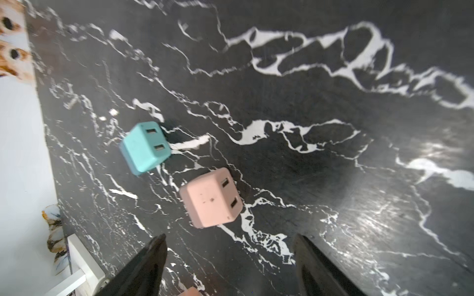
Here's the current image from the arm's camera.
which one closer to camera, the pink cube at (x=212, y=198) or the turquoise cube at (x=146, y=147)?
pink cube

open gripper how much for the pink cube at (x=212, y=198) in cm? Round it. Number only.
5

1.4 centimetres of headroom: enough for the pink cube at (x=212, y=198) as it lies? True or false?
false

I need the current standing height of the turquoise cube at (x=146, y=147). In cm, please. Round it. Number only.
3

